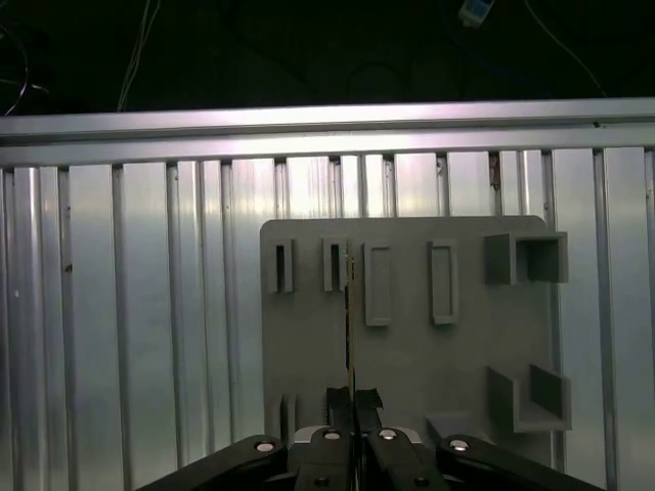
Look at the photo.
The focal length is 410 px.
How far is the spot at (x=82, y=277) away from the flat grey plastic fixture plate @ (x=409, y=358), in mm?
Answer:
~245 millimeters
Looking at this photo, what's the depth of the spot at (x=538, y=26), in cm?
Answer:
It's 114.0 centimeters away.
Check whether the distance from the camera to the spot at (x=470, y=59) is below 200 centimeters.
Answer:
Yep.
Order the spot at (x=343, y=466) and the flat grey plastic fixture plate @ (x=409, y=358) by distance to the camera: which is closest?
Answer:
The spot at (x=343, y=466) is closer to the camera.
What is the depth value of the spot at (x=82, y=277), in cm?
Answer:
29.4 centimeters.
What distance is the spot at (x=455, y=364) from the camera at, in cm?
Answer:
Its depth is about 29.0 centimeters.
